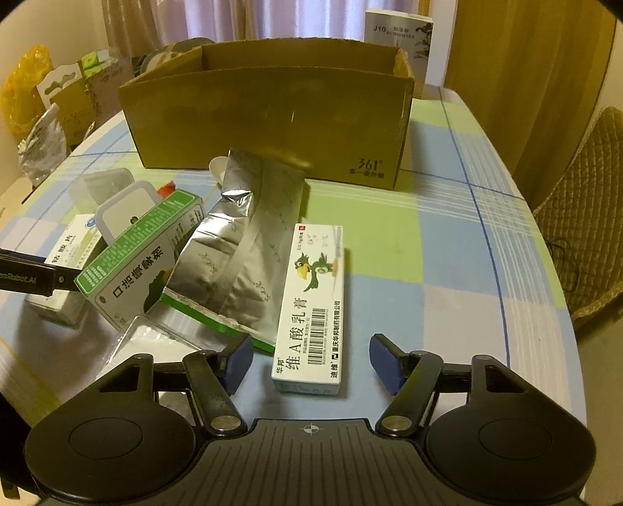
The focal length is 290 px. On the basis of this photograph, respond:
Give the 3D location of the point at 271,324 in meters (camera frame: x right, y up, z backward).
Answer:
(-0.026, -0.038, -0.193)

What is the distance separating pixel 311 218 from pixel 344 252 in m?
0.05

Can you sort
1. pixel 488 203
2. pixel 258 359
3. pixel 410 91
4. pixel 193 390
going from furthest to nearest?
1. pixel 488 203
2. pixel 410 91
3. pixel 258 359
4. pixel 193 390

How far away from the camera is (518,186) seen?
75.6cm

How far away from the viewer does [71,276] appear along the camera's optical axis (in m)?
0.17

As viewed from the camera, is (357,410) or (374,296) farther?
(374,296)

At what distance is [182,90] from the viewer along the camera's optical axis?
24.5 centimetres

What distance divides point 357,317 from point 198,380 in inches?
5.93

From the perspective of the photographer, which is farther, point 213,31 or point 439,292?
point 213,31

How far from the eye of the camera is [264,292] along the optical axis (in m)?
0.19

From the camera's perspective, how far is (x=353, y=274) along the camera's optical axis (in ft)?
0.77

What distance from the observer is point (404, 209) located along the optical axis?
0.947 feet

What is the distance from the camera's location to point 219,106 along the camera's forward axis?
0.26 m

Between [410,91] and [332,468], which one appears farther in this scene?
[410,91]

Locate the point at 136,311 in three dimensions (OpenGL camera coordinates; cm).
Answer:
(-13.5, -3.3, -19.5)

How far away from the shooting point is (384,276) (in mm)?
234

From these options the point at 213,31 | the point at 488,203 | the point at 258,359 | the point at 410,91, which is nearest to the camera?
the point at 258,359

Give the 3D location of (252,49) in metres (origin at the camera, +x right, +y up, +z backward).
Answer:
(-0.095, 0.356, -0.369)

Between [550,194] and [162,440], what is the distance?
102.6 centimetres

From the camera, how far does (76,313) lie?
19.3 cm

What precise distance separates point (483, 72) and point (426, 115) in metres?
0.33

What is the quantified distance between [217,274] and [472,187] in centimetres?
31.9

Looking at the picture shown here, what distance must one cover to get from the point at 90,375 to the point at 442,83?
878 mm
